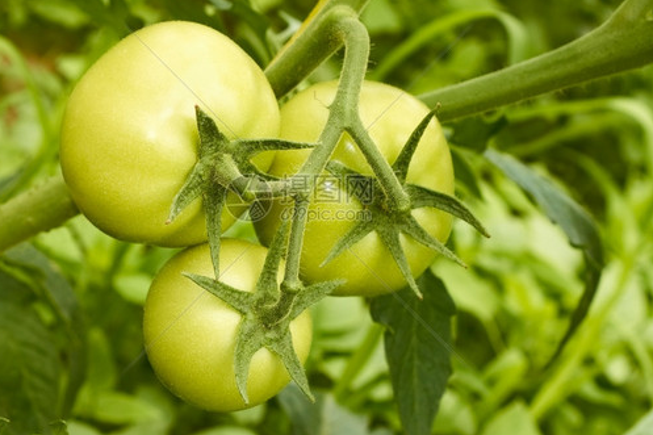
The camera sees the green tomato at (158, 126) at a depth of 31.2 centimetres.
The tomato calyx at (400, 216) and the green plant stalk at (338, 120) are 3.5 centimetres apart.
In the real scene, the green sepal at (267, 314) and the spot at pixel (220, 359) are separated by 1.8 centimetres, point to point.
